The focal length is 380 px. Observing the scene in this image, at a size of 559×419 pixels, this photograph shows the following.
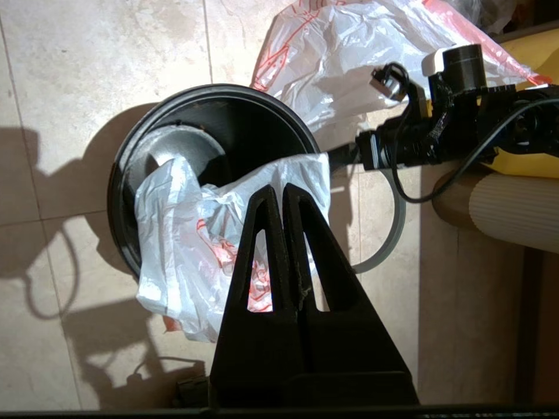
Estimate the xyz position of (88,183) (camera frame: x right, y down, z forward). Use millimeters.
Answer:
(-316, -43, 602)

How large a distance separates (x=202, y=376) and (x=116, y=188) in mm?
475

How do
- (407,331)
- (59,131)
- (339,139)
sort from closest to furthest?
(59,131) < (339,139) < (407,331)

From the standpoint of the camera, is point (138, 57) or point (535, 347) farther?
point (535, 347)

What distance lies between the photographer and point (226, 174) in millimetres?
689

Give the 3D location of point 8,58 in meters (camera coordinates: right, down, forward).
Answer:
(-0.401, -0.224, 0.527)

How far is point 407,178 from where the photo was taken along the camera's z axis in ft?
2.861

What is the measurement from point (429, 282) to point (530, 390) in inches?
18.04

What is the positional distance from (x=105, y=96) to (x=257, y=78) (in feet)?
0.846

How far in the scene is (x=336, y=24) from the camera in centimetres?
58.7

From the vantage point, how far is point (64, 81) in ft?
1.849

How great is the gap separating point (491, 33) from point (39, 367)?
101.8 cm

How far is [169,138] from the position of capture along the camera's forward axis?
2.086ft

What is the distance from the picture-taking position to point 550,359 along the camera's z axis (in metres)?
0.997

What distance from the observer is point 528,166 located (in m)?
0.732

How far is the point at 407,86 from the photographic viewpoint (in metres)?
0.459

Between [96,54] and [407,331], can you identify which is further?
[407,331]

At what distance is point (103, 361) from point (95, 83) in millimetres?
486

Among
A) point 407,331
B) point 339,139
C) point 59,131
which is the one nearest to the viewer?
point 59,131

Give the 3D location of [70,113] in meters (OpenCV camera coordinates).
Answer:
(-0.332, -0.153, 0.574)

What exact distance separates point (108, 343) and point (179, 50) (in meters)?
0.531

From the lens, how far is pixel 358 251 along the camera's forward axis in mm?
842

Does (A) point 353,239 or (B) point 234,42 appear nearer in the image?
(B) point 234,42
